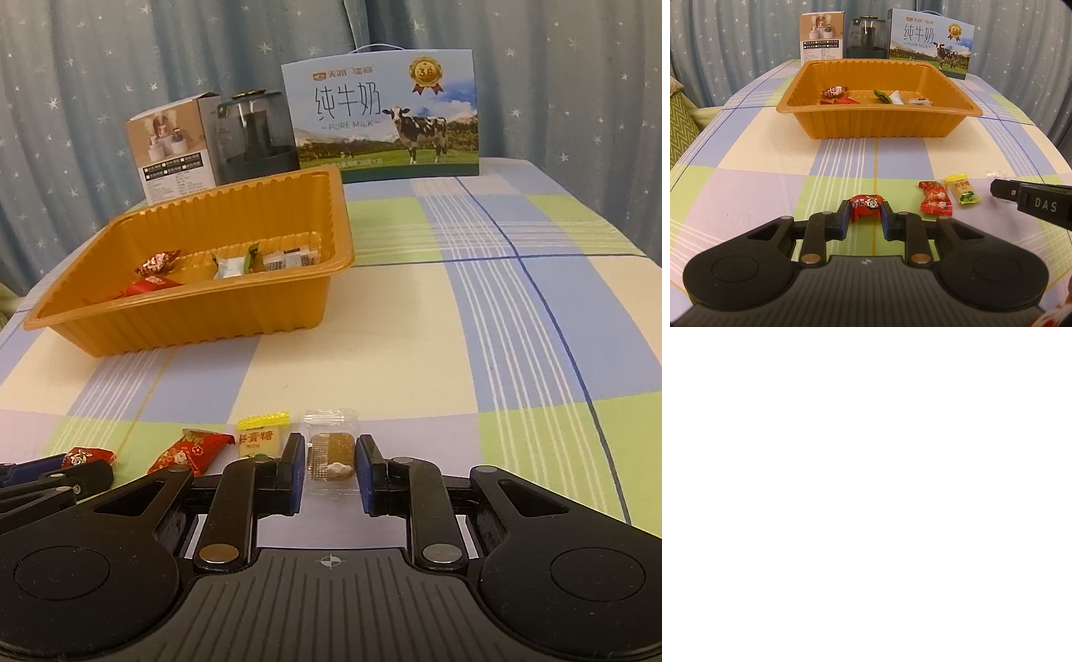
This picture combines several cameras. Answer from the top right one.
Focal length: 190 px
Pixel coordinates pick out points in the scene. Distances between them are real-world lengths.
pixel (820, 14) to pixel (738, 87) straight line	681 mm
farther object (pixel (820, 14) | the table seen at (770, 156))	pixel (820, 14)
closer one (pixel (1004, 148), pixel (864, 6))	pixel (1004, 148)
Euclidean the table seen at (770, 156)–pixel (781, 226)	179 mm
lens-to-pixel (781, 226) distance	82 mm
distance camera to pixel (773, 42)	649 mm
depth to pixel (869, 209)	149 mm
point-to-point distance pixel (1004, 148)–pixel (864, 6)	757 mm
